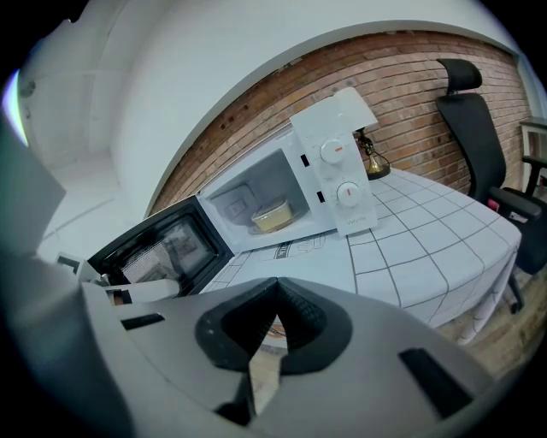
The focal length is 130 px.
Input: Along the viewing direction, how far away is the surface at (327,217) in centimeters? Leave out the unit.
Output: 27.0
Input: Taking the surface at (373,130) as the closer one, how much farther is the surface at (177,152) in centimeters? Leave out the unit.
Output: 28.6
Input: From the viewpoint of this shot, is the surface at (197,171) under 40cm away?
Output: nope
